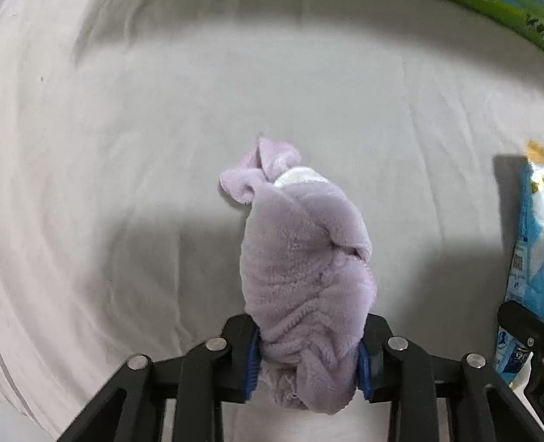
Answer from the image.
| true distance the white sheet at [127, 146] to the bunched purple fleece cloth at [304, 258] | 6 inches |
| distance camera to the surface at [241, 103] | 7 inches |
| the white sheet at [127, 146] or the bunched purple fleece cloth at [304, 258] farther away | the white sheet |
| larger camera distance the surface at [329, 281] or the surface at [411, 156] | the surface at [411, 156] |
| camera depth of the surface at [356, 323] | 3 inches |
